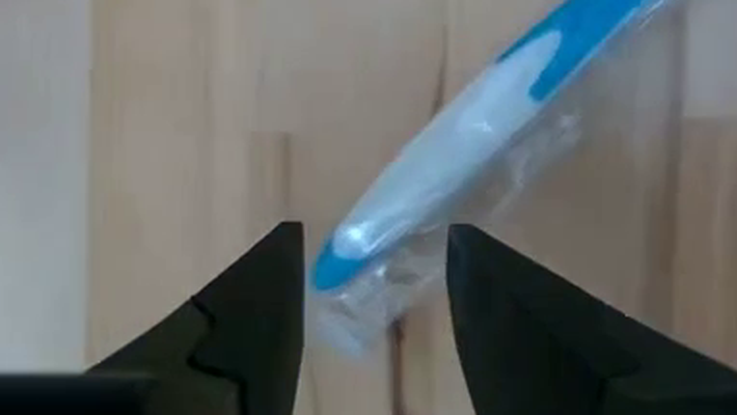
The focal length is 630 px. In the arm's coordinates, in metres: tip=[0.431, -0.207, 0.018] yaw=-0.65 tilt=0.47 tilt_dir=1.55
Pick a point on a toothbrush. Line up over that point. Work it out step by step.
Toothbrush: at (413, 195)
Where the gripper would land: (396, 233)
Error right in the picture ≈ 0.004 m
Error up in the picture ≈ 0.008 m
Picture right, in the arm's axes = (cos(yaw), sin(yaw)) = (cos(-0.65), sin(-0.65)) = (0.796, -0.605)
Picture up, in the arm's axes = (-sin(yaw), cos(yaw)) = (0.605, 0.796)
Move = error right × picture right + error up × picture up = 0.004 × (0.796, -0.605) + 0.008 × (0.605, 0.796) = (0.008, 0.004) m
Goal = tip + move = (0.431, -0.207) + (0.008, 0.004) = (0.439, -0.203) m
Distance to move = √(0.008² + 0.004²) = 0.009 m
Already lined up (within 0.02 m)? 0.009 < 0.02, so yes
